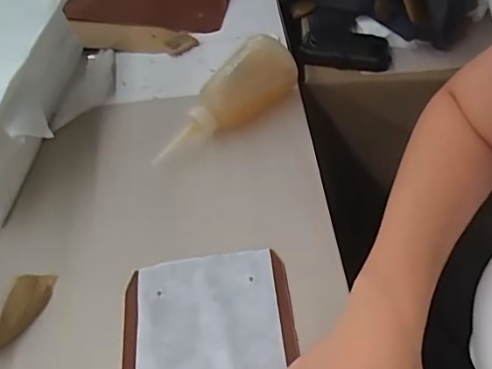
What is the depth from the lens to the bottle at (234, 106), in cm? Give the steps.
Opposite edges: (277, 38), (156, 163)
True size across the line of sight ~ 17.1 cm
Apparent size = sqrt((277 - 156)**2 + (163 - 38)**2) = 174 px
Focal length ~ 510 px
Distance = focal length * true size / apparent size = 510 * 17.1 / 174 = 50.1 cm
